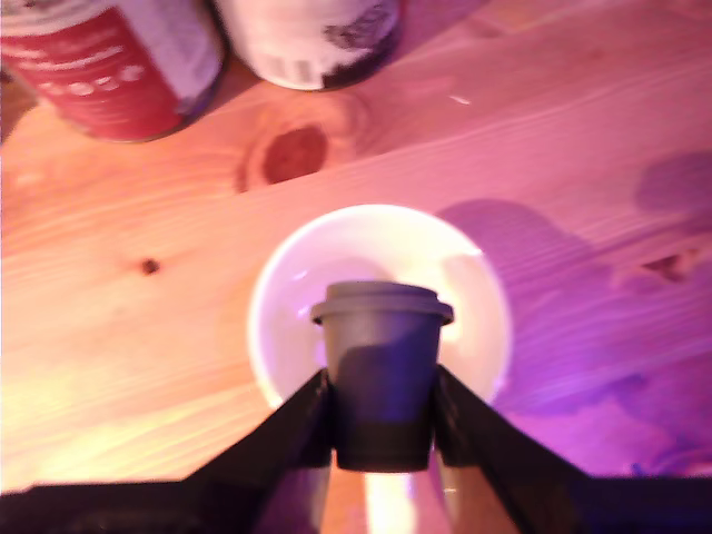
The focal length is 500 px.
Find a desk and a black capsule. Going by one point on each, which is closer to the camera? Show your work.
Desk: pixel (580, 144), depth: about 26.3 cm
Black capsule: pixel (382, 373), depth: about 10.8 cm
Depths: 10.8 < 26.3
Closer: black capsule
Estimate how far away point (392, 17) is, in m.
0.246
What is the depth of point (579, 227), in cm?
25.3
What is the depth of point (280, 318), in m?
0.182
